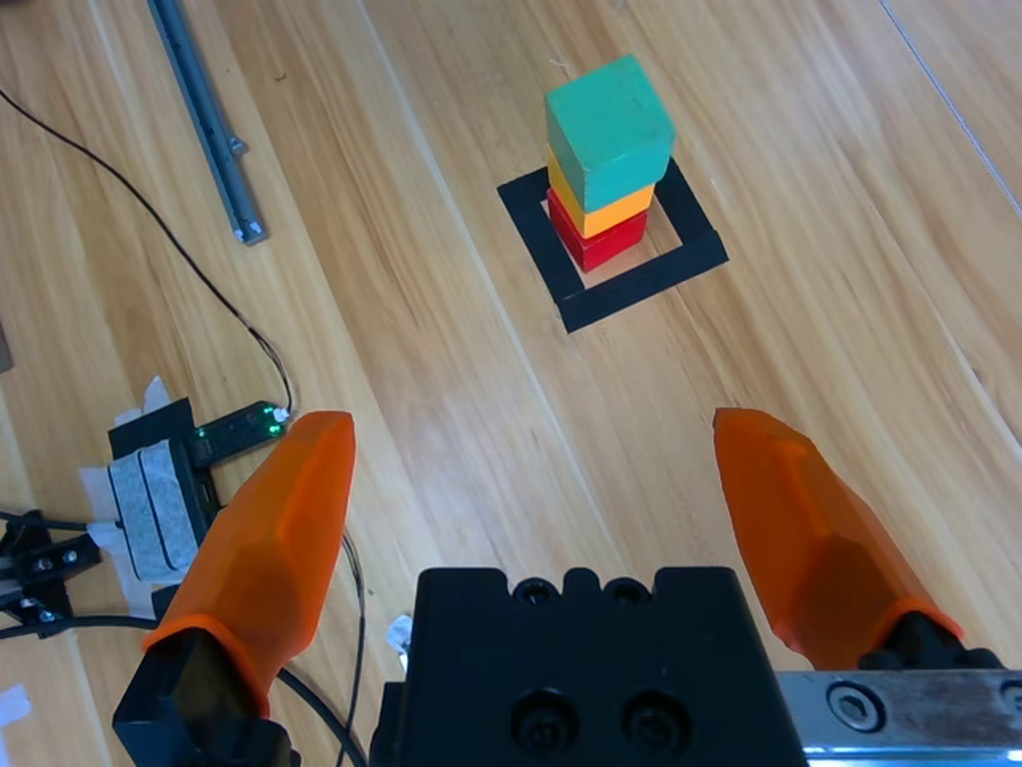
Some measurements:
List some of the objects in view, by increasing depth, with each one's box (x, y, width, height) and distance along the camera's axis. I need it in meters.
green block: [546, 54, 128, 159]; 0.252 m
yellow block: [548, 152, 107, 86]; 0.307 m
red block: [548, 187, 100, 86]; 0.344 m
black metal bracket: [0, 511, 101, 128]; 0.358 m
black square frame: [498, 158, 230, 174]; 0.363 m

